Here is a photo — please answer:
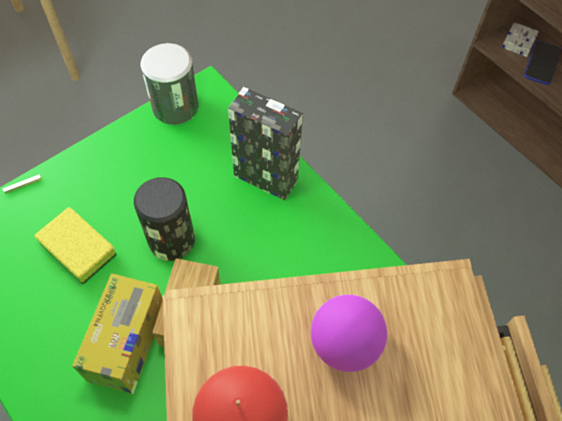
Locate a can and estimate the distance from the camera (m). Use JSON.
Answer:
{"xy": [165, 217], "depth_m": 0.786}

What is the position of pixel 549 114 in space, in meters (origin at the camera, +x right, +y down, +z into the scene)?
(0.828, -0.297, 1.968)

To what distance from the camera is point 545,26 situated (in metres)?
1.847

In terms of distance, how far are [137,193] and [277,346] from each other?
341 millimetres

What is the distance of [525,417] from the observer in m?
0.586

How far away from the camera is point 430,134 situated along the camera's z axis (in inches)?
76.14

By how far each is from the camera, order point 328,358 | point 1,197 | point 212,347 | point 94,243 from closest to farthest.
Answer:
point 328,358 < point 212,347 < point 94,243 < point 1,197

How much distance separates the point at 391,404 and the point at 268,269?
0.388 meters

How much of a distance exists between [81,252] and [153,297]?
0.482 ft

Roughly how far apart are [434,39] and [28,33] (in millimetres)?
1344

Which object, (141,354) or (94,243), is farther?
(94,243)

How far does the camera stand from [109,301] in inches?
30.80

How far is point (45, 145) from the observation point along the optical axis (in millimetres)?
1890

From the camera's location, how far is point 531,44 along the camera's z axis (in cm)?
177.7

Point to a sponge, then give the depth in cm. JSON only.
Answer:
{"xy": [75, 245], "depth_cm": 87.1}

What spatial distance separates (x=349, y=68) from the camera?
2.056 meters

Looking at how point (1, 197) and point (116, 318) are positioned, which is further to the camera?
point (1, 197)

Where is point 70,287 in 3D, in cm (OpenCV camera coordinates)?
(-28.6, 10.5, 86.8)

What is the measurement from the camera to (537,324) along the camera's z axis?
1.645 m
